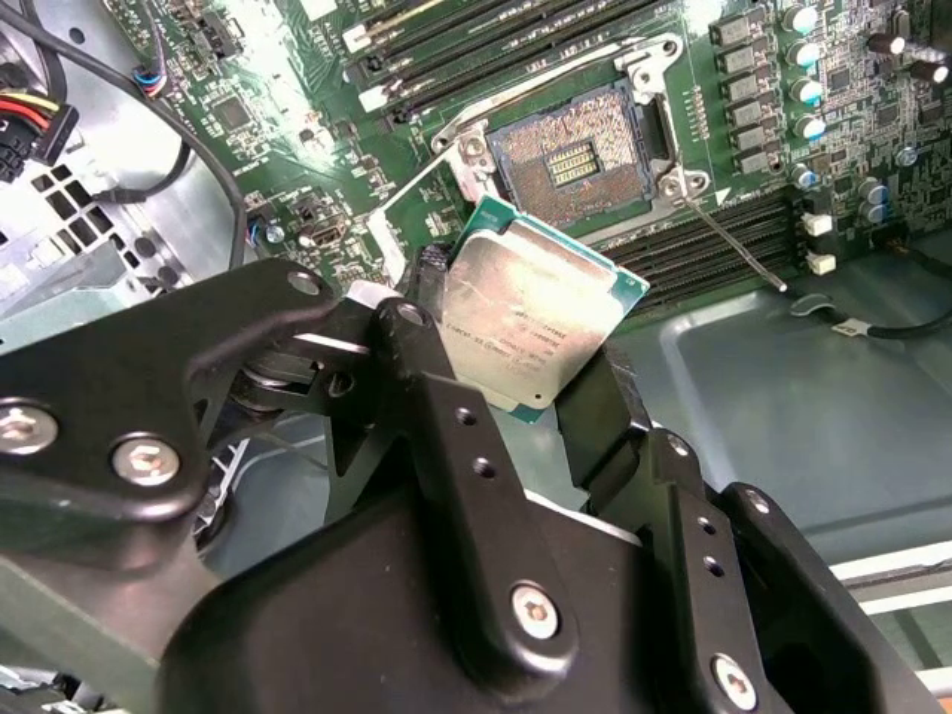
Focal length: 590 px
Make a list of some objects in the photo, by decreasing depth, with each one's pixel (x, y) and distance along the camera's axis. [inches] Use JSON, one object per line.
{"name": "black RAM slot", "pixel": [711, 281], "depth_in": 10.9}
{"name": "black RAM slot", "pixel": [735, 269], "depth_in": 10.7}
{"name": "black RAM slot", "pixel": [711, 258], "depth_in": 10.6}
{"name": "black RAM slot", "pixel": [698, 247], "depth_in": 10.5}
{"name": "black cable", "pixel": [115, 195], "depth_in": 10.5}
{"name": "black RAM slot", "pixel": [662, 243], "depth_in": 10.4}
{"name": "black RAM slot", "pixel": [763, 210], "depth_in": 10.1}
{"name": "black cable", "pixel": [829, 314], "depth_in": 10.0}
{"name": "green motherboard", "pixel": [357, 137], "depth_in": 9.6}
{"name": "metal CPU socket", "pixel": [585, 156], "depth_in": 9.6}
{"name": "black RAM slot", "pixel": [412, 72], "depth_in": 8.8}
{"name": "black RAM slot", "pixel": [388, 52], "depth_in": 8.6}
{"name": "black cable", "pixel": [57, 87], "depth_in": 8.3}
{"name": "black cable", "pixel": [159, 58], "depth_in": 8.3}

